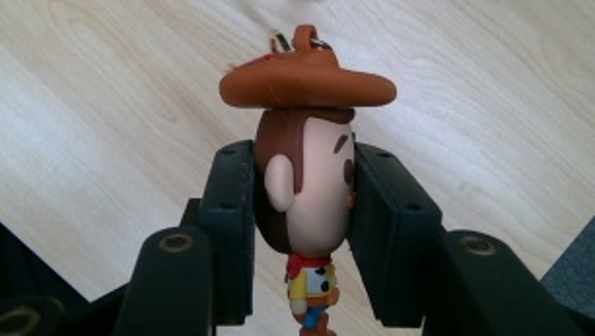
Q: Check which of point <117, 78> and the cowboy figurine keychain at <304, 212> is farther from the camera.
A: Point <117, 78>
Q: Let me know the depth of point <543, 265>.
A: Approx. 323 millimeters
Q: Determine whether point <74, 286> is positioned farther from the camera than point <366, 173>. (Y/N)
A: Y
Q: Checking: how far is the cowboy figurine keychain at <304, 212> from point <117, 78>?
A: Approx. 255 millimeters
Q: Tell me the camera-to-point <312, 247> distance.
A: Approx. 87 millimeters
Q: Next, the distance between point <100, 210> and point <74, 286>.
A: Approx. 56 millimeters
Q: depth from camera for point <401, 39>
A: Approx. 315 millimeters
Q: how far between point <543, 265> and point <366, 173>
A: Approx. 294 millimeters
